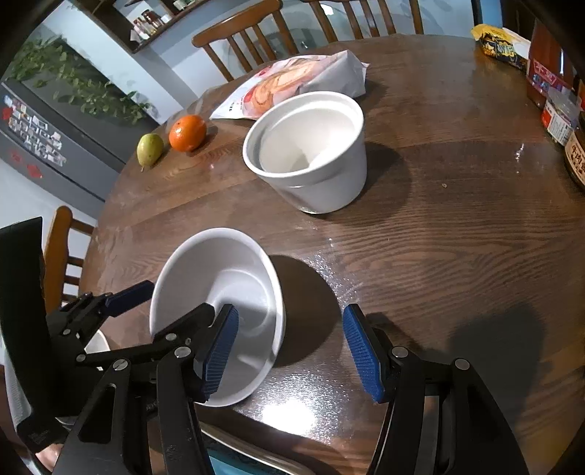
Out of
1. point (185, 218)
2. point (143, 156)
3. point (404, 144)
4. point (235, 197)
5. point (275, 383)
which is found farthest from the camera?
point (143, 156)

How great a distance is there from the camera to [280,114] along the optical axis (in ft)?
0.50

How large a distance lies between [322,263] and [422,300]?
75 millimetres

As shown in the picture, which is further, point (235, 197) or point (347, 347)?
point (235, 197)

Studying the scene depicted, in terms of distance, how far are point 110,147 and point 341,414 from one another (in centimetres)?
141.1

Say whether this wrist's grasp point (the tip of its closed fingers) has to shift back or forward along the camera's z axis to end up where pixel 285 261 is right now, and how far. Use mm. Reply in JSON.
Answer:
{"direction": "forward", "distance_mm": 44}

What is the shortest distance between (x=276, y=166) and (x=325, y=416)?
0.18 meters

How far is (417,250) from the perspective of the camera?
136 mm

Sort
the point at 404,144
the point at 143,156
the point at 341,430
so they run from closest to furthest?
the point at 341,430, the point at 404,144, the point at 143,156

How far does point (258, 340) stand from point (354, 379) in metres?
0.07

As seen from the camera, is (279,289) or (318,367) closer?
(279,289)

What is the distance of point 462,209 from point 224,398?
0.660 feet

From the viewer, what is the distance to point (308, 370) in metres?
0.14

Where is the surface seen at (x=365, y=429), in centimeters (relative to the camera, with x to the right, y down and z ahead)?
(4.9, 11.8, 10.7)

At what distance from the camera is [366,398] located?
0.379 ft

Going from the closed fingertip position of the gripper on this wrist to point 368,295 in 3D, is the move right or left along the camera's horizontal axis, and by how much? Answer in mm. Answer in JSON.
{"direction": "right", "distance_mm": 50}

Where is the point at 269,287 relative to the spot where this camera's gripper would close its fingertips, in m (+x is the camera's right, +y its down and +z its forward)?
(-0.017, -0.009, 0.032)

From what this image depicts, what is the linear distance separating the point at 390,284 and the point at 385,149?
0.385ft

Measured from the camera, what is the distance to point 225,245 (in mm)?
151

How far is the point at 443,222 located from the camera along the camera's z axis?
0.436ft

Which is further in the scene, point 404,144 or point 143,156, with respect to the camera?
point 143,156

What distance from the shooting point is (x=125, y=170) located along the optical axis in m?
0.47

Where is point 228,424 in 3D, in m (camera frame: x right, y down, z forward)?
(-0.052, 0.146, 0.141)

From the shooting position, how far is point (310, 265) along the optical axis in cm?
16.4

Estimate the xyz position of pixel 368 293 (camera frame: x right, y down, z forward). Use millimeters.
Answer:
(51, 29, 140)

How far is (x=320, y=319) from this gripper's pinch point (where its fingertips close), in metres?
0.03

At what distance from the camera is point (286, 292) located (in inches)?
6.46
